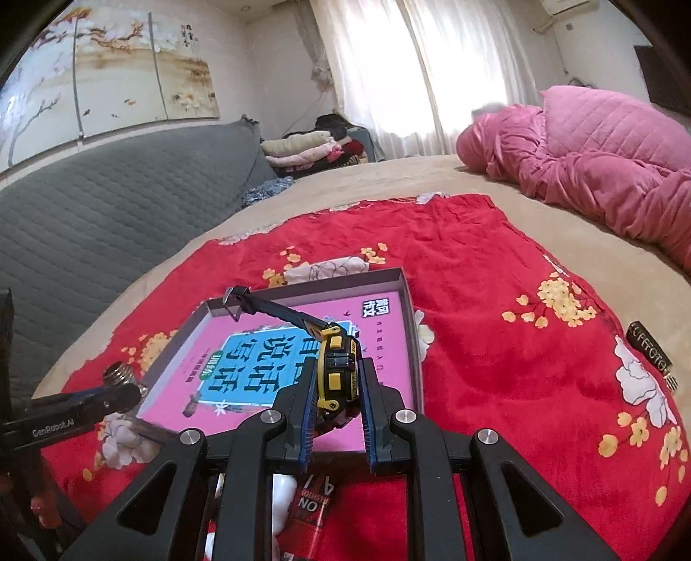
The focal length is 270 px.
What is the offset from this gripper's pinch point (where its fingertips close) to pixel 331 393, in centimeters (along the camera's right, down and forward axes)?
(-0.5, 0.3, -2.6)

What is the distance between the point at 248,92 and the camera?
1890 millimetres

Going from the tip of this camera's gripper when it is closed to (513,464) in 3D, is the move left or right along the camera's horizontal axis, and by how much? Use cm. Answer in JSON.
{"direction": "right", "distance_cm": 4.4}

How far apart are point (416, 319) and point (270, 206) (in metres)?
0.971

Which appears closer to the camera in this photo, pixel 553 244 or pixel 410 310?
pixel 410 310

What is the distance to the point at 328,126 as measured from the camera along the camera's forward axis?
2.277 meters

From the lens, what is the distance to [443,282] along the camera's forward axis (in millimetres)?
328

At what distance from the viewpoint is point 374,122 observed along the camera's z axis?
7.566ft

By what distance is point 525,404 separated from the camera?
0.162 metres

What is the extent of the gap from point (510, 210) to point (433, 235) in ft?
0.837

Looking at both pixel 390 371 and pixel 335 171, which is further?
pixel 335 171

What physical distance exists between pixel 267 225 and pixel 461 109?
2.510 metres

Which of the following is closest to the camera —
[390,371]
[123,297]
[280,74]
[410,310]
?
[390,371]

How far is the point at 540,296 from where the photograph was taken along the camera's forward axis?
246mm

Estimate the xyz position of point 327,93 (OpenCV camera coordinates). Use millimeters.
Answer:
(-144, -2125, 2206)

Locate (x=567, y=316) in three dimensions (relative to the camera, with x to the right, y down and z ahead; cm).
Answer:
(24.0, 2.2, 20.7)

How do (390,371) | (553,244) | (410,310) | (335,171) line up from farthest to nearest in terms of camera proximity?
1. (335,171)
2. (553,244)
3. (410,310)
4. (390,371)

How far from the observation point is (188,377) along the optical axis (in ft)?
0.915

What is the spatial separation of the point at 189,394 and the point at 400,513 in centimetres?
24.8

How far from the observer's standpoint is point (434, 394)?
0.197 m

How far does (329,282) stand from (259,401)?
0.573 ft

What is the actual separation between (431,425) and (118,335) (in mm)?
573

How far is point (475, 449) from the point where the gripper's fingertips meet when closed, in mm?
79

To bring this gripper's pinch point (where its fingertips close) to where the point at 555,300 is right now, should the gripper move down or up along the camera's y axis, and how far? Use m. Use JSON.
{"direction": "up", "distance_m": 0.032}

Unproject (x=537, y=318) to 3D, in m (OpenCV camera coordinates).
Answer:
(0.203, 0.024, 0.222)

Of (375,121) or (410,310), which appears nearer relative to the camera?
(410,310)

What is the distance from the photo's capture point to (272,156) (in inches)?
69.26
